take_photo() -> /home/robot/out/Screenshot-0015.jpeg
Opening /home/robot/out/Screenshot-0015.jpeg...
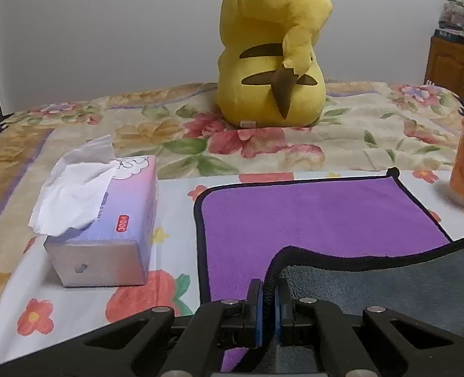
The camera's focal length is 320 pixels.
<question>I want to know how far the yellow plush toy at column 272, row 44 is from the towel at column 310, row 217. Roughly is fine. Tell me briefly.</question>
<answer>approx 38cm</answer>
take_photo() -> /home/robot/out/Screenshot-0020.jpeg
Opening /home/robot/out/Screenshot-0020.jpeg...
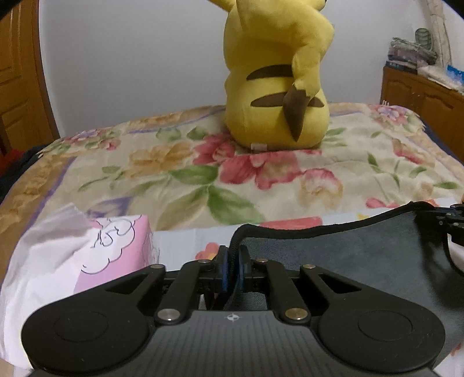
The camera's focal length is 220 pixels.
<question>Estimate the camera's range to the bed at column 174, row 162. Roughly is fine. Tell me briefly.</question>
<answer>Looks like 41cm.</answer>
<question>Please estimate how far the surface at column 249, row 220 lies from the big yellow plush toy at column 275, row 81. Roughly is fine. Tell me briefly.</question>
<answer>Around 26cm.</answer>
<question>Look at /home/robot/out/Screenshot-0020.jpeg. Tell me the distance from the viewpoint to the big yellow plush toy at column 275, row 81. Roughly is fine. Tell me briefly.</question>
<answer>That's 35cm.</answer>
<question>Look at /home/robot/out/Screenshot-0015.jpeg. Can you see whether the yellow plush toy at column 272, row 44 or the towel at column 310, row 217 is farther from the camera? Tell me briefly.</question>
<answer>The more distant is the yellow plush toy.</answer>
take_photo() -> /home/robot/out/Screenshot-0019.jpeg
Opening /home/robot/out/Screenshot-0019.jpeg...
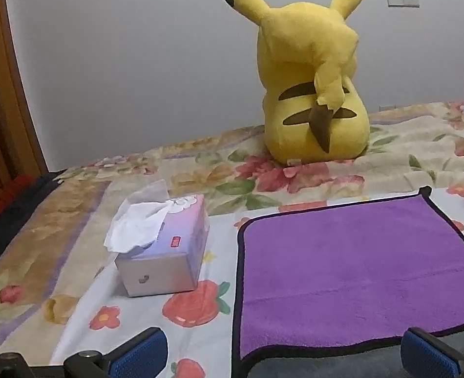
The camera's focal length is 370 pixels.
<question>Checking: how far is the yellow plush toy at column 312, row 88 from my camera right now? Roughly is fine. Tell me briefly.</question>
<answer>I'd say 72cm.</answer>
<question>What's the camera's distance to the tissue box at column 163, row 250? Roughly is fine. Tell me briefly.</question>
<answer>It's about 40cm away.</answer>
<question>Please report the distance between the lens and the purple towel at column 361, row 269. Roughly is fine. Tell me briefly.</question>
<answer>Maybe 38cm.</answer>
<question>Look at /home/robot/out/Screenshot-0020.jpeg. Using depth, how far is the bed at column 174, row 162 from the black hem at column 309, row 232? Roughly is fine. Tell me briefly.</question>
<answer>Roughly 30cm.</answer>
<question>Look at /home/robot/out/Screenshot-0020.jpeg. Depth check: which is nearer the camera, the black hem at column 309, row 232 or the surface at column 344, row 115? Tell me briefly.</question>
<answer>The black hem at column 309, row 232 is in front.</answer>
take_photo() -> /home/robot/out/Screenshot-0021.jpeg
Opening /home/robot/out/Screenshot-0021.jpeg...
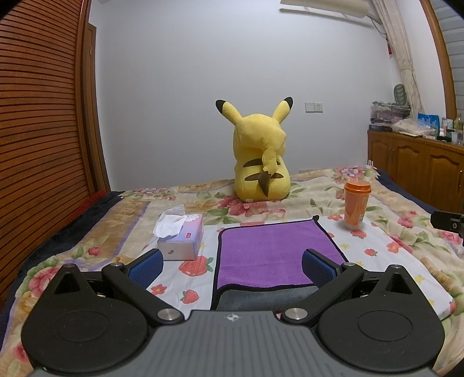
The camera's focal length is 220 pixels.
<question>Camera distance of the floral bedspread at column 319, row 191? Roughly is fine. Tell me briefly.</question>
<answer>Somewhere near 92cm.</answer>
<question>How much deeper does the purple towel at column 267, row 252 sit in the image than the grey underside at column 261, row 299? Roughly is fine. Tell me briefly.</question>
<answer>Approximately 16cm.</answer>
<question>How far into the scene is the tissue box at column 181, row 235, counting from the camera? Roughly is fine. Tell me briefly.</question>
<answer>It's roughly 49cm from the lens.</answer>
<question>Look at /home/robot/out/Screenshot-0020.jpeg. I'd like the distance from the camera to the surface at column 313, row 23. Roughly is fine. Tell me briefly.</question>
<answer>The depth is 26cm.</answer>
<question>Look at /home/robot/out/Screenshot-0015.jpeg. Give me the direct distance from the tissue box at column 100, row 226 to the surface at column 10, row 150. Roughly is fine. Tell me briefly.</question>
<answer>Just about 45cm.</answer>
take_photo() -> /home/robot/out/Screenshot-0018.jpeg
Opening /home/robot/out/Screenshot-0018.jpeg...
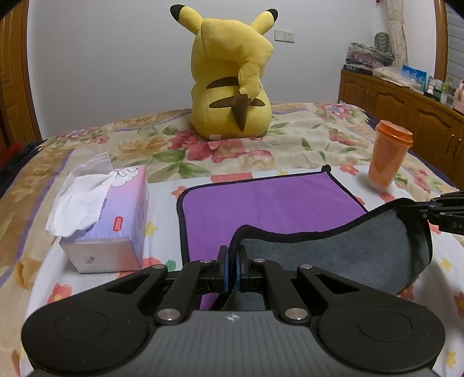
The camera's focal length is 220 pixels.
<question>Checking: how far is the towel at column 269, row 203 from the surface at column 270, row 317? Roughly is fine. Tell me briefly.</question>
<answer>They're about 27cm apart.</answer>
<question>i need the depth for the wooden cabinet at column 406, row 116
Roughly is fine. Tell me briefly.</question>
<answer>It's about 101cm away.</answer>
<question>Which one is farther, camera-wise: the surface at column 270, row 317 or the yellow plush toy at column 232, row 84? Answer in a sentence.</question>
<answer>My answer is the yellow plush toy at column 232, row 84.</answer>
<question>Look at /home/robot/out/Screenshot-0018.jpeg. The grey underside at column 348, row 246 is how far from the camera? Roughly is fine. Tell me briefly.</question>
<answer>21cm or so.</answer>
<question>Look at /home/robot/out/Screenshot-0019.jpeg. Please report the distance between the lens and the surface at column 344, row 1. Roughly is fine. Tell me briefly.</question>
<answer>76cm from the camera.</answer>
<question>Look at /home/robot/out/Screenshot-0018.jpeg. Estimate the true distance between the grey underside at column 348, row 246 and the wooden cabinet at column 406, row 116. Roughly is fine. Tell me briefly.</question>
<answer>~143cm</answer>
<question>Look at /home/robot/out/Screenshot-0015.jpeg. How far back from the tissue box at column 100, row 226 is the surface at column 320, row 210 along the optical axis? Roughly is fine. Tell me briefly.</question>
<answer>11cm, approximately.</answer>
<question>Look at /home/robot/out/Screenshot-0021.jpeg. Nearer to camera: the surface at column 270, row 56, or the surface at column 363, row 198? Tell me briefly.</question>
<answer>Going with the surface at column 363, row 198.</answer>
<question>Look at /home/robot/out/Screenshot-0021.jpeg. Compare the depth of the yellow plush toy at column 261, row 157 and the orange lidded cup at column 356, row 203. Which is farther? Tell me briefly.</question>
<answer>Looks like the yellow plush toy.</answer>
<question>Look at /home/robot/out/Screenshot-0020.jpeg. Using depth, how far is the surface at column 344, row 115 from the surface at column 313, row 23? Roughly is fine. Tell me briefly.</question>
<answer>Estimated: 40cm.</answer>
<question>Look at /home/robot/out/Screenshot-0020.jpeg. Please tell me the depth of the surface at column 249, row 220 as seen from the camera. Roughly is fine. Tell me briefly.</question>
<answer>28cm from the camera.</answer>
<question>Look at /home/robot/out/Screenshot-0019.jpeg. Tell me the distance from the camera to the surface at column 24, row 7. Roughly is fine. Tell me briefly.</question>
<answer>Around 152cm.</answer>
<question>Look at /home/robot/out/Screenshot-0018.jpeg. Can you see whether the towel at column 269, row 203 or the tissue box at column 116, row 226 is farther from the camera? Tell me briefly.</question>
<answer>The towel is the more distant one.</answer>
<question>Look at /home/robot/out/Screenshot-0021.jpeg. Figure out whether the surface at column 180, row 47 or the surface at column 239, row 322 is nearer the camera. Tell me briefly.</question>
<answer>The surface at column 239, row 322 is nearer the lens.</answer>
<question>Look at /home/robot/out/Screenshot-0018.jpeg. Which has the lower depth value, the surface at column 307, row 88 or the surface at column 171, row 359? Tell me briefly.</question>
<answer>Pretty sure it's the surface at column 171, row 359.</answer>
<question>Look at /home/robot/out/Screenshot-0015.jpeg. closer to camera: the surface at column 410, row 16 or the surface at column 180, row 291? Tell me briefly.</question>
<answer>It's the surface at column 180, row 291.</answer>
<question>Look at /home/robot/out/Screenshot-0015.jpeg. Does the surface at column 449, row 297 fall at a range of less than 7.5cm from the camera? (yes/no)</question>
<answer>No.</answer>
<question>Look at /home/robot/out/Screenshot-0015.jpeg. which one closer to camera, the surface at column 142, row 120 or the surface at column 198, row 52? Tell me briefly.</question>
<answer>The surface at column 142, row 120, it seems.</answer>
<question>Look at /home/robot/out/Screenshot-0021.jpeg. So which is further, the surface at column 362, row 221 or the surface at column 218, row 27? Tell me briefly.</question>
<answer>Farther: the surface at column 218, row 27</answer>
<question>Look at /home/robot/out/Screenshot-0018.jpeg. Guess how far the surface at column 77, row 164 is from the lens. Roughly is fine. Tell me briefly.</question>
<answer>It's 45cm away.</answer>
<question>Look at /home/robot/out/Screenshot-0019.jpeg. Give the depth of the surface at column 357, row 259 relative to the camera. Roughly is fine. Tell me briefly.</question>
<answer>The surface at column 357, row 259 sits about 40cm away.</answer>
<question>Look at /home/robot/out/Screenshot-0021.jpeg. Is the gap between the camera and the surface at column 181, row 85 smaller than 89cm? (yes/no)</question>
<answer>No.</answer>
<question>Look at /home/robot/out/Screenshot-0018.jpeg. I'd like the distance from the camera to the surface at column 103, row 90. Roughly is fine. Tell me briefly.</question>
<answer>116cm or so.</answer>
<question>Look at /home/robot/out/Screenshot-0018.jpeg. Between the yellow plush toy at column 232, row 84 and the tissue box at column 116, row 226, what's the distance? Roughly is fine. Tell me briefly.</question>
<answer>That's roughly 46cm.</answer>
